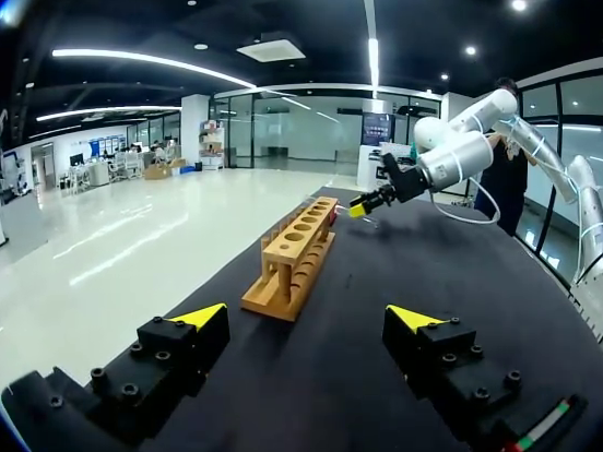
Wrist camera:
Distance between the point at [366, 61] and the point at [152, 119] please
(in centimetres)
The distance is about 641.0 centimetres.
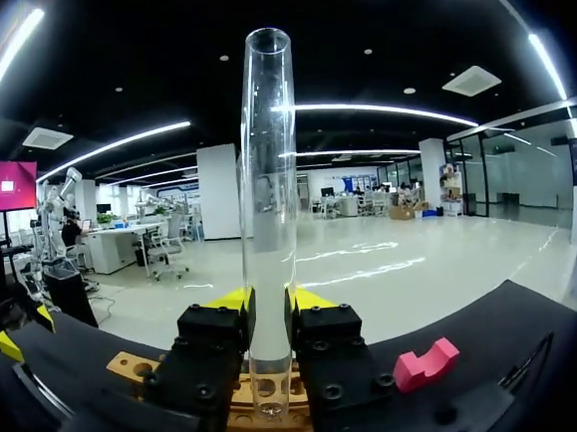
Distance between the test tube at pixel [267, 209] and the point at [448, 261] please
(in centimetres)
The distance is about 319.1 centimetres.
